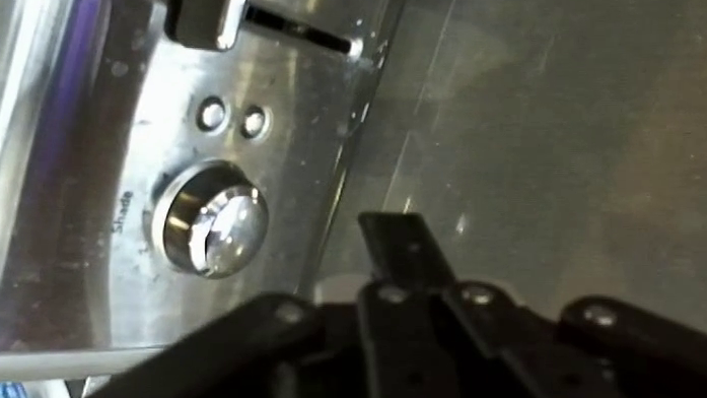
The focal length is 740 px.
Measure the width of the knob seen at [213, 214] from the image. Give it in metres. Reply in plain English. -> I'd put it at 0.04 meters.
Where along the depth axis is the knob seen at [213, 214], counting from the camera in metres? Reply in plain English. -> About 0.23 meters.
